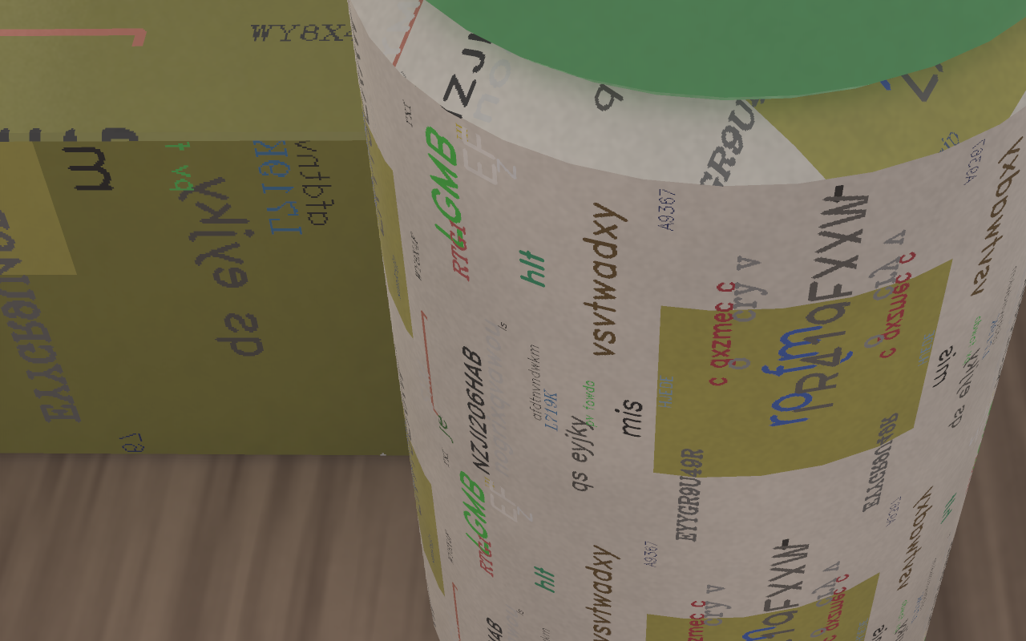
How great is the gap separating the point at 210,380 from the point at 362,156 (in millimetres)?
54

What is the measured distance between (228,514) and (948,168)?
0.494ft

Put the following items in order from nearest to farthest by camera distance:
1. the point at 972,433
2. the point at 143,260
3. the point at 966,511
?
the point at 972,433 → the point at 143,260 → the point at 966,511

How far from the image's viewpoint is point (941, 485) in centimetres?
18.5

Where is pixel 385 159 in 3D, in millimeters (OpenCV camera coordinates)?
(-12, -16, 162)

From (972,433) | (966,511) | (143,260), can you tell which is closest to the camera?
(972,433)

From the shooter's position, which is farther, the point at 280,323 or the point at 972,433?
the point at 280,323

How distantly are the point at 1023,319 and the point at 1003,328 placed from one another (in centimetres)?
11.4

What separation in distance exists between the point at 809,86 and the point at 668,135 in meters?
0.012

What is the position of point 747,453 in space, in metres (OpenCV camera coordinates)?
(0.023, 0.013, 0.164)

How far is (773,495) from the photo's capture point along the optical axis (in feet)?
0.556

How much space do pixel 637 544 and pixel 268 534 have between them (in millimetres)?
95

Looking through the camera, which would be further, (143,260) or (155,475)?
(155,475)

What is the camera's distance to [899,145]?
137 mm

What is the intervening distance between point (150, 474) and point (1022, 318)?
14.7cm

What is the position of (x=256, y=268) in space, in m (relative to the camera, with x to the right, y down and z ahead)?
(-0.036, -0.007, 0.233)

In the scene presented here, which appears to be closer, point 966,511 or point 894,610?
point 894,610

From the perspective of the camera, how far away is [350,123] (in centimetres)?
21.5

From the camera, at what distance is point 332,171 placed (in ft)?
0.717

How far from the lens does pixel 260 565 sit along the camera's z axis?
0.253 m

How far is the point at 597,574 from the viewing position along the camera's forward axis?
0.184 meters

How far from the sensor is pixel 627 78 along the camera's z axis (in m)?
0.134

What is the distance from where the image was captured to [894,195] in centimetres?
14.0
